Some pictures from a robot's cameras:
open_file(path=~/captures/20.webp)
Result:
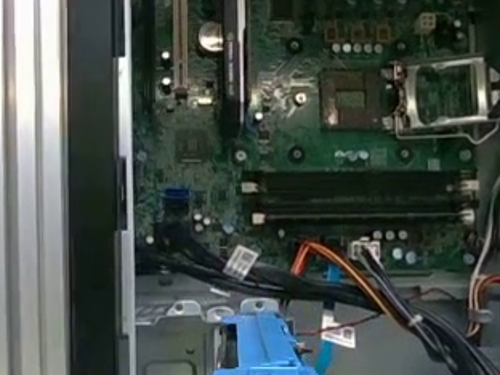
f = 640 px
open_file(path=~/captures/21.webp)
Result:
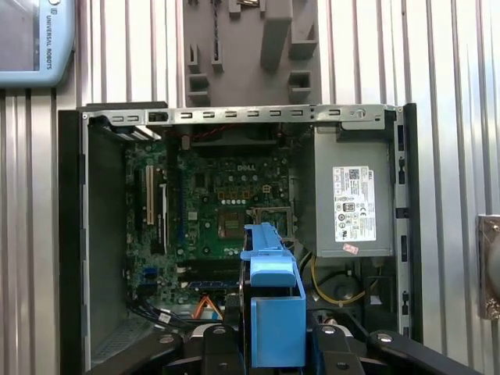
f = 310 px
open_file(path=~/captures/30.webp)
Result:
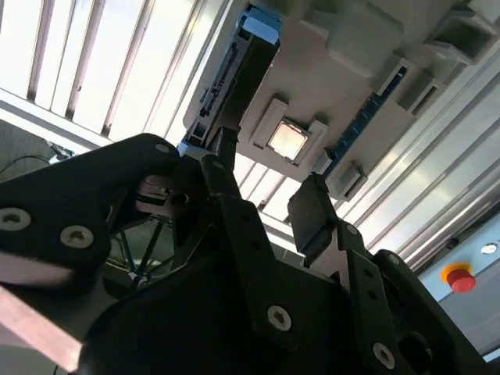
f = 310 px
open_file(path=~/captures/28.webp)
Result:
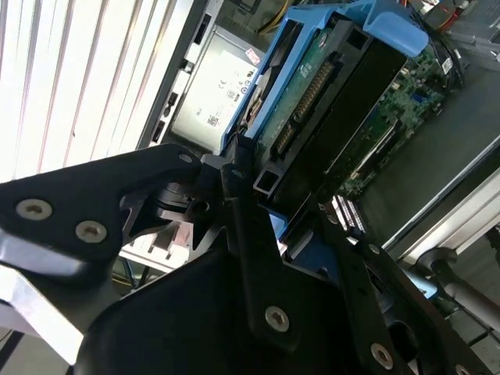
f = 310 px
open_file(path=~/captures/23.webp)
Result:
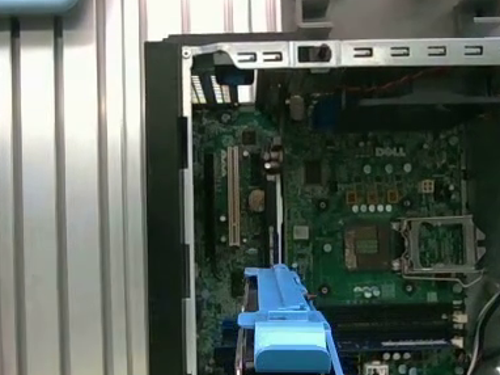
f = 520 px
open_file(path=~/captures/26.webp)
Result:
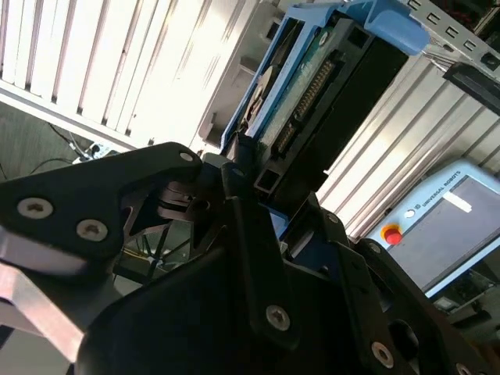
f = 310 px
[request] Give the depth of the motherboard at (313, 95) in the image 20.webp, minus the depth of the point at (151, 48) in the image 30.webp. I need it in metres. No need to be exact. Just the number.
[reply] 0.15
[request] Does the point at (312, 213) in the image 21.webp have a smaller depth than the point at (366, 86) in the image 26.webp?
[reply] no
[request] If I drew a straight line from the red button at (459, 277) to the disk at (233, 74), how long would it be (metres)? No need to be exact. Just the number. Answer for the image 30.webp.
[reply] 0.38
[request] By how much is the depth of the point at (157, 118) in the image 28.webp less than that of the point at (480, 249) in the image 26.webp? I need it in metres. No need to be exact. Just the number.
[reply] 0.28
